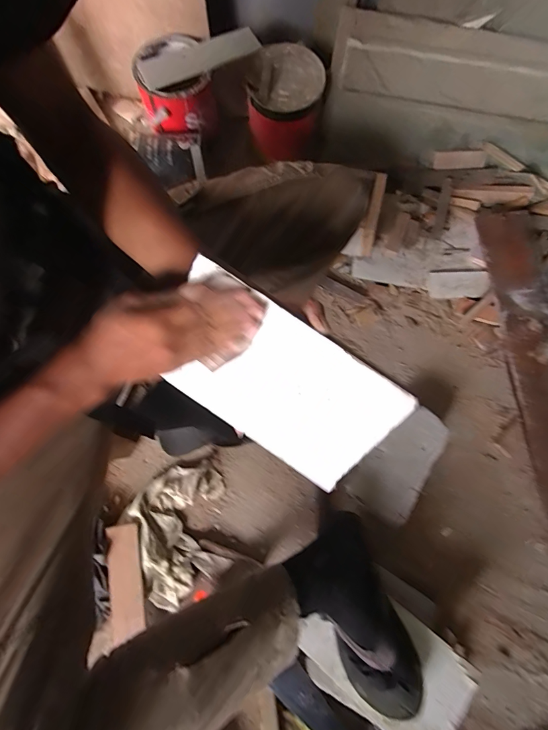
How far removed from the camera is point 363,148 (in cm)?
81.9

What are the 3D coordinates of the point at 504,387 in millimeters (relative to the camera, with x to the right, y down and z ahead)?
(463, 46, 752)

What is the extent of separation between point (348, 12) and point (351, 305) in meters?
0.53

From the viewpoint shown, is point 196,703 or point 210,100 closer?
point 196,703

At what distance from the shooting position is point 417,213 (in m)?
0.82

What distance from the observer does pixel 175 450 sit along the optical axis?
2.282 feet

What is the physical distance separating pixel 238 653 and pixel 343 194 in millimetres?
576

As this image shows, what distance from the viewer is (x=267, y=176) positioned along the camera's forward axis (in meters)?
0.49

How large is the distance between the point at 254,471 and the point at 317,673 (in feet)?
1.05

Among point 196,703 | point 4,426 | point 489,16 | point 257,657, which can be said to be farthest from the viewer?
point 489,16

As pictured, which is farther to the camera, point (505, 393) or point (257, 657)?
point (505, 393)

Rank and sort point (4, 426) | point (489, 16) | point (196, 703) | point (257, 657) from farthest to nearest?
point (489, 16), point (257, 657), point (196, 703), point (4, 426)

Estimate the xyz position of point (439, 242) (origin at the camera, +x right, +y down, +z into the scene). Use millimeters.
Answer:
(360, -268, 816)

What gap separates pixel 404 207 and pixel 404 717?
34.89 inches

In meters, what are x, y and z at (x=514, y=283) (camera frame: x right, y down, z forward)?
(0.480, -0.163, 0.748)

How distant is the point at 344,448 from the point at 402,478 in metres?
0.32

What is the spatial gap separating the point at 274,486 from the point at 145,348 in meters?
0.46

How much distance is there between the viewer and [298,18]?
0.73 meters

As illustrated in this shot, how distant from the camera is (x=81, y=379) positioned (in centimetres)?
33.6

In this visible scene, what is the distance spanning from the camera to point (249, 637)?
435mm

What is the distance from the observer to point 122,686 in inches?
14.75

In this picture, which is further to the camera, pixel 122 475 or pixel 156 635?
pixel 122 475

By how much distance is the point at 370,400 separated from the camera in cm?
36.1
